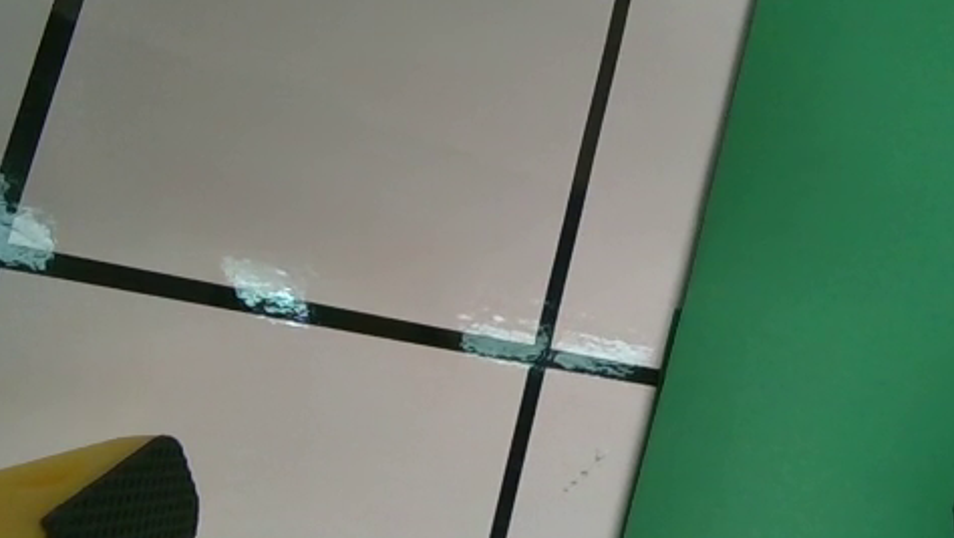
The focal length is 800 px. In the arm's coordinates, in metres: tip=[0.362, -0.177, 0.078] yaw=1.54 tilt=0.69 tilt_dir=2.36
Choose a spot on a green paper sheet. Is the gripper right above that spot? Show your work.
Green paper sheet: pixel (864, 317)
Spot straight below the gripper: (397, 370)
Offset right in the picture ≈ 0.125 m
Offset up in the picture ≈ 0.002 m
Picture right, in the arm's axes = (cos(yaw), sin(yaw)) = (cos(1.54), sin(1.54)) = (0.031, 1.000)
Picture up, in the arm's axes = (-sin(yaw), cos(yaw)) = (-1.000, 0.031)
Move = offset right × picture right + offset up × picture up = 0.125 × (0.031, 1.000) + 0.002 × (-1.000, 0.031) = (0.002, 0.125) m
New position = tip + move = (0.362, -0.177) + (0.002, 0.125) = (0.364, -0.052) m
Distance to move = √(0.002² + 0.125²) = 0.125 m
Lined up (within 0.02 m)? 0.125 ≥ 0.02, so no
